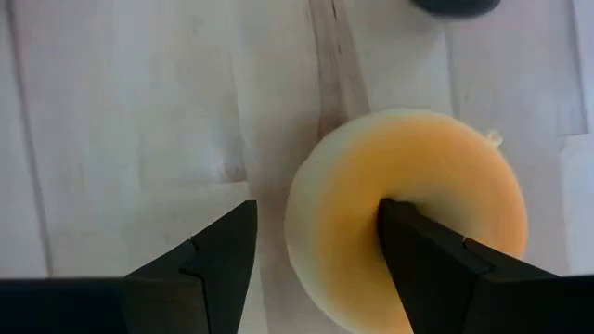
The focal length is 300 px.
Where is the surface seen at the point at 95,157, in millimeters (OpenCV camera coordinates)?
(-83, -3, 124)

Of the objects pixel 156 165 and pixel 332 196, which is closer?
pixel 332 196

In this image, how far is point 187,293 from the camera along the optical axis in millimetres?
53

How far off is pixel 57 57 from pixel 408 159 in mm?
142

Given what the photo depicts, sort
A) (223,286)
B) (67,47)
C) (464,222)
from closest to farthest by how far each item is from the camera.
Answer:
1. (223,286)
2. (464,222)
3. (67,47)

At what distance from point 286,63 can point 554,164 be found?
4.82 inches

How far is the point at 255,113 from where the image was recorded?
0.409ft

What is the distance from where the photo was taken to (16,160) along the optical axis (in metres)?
0.123

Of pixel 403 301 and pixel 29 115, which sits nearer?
pixel 403 301

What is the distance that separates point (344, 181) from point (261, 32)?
0.072 metres

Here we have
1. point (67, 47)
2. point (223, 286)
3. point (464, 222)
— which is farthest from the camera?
point (67, 47)

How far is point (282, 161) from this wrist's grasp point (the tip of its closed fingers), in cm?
3.0

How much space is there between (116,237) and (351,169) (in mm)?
101

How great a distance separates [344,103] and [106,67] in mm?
99

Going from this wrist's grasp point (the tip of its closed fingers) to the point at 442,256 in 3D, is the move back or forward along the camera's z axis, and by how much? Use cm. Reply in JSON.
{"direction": "back", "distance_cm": 4.1}

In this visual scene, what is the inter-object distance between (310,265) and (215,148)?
6.0 centimetres

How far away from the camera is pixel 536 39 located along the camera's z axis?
0.415 ft

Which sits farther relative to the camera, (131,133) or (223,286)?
(131,133)

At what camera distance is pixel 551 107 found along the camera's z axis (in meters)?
0.128

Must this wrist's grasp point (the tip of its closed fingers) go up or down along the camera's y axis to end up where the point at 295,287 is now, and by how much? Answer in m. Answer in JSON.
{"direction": "down", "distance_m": 0.033}

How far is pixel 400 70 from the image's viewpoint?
12.6 cm

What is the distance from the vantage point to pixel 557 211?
129 mm

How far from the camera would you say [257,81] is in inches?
4.89

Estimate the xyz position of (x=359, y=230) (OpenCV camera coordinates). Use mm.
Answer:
(21, 22, 99)

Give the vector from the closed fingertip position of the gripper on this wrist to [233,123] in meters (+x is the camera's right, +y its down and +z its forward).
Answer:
(-0.036, -0.035, 0.016)

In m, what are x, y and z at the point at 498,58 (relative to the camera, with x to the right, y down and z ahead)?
(0.086, -0.045, 0.126)

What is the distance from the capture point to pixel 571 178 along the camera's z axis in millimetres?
129
